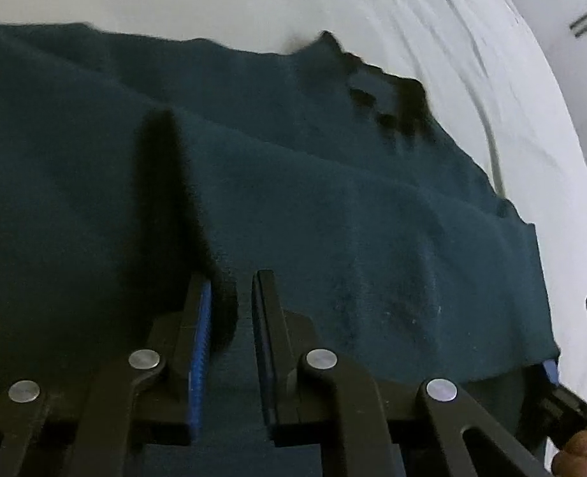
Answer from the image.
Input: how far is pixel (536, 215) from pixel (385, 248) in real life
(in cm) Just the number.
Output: 34.4
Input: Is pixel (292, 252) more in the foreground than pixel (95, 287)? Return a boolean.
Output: false
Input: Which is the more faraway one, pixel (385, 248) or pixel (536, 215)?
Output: pixel (536, 215)
